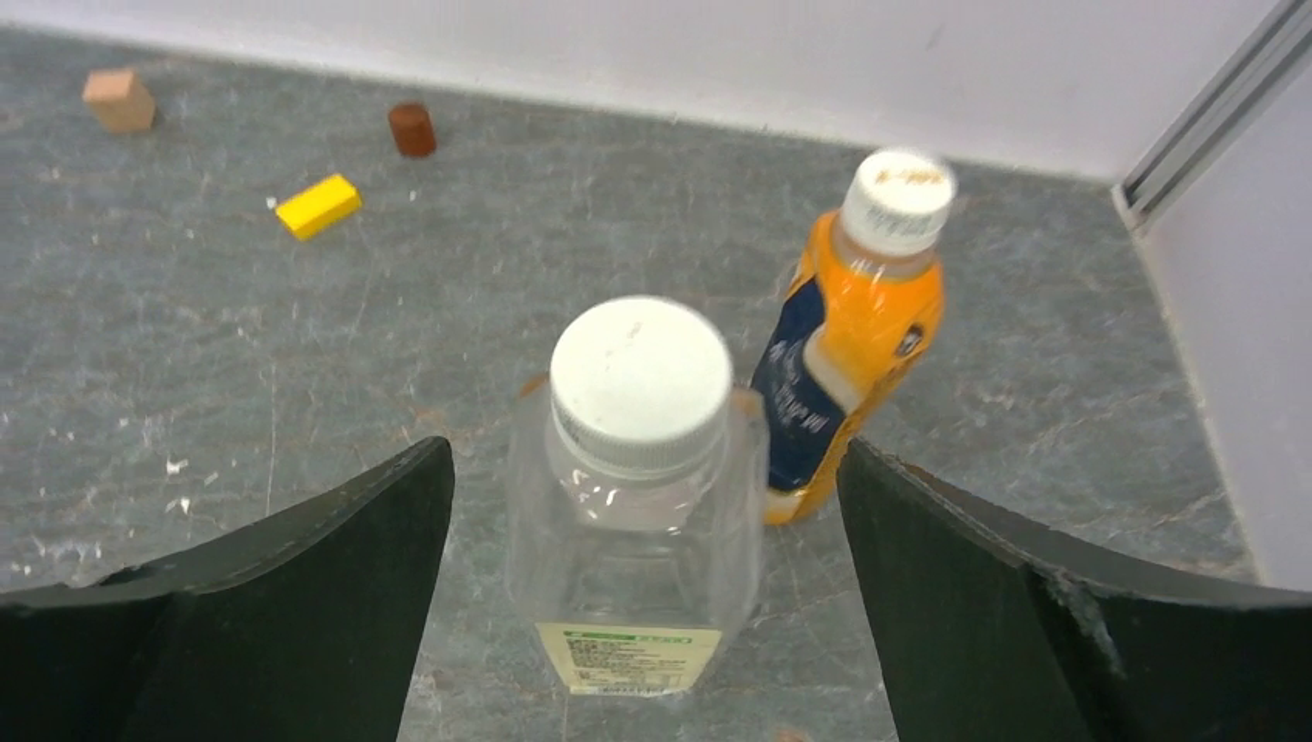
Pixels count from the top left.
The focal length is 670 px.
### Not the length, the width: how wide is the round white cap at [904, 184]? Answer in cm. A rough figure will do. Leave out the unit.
3

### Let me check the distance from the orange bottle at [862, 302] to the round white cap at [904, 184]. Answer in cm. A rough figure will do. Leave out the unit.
4

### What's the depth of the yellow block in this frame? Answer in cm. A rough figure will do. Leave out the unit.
46

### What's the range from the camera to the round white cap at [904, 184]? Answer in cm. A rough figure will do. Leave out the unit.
20

